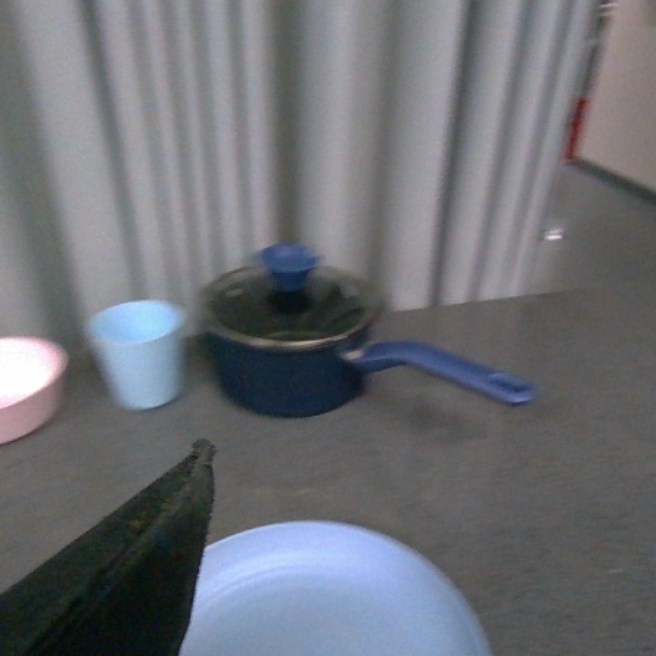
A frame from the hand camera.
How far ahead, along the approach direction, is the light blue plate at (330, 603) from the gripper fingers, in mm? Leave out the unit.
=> 175
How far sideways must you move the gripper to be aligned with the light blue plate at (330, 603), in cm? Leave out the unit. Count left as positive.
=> 5.7
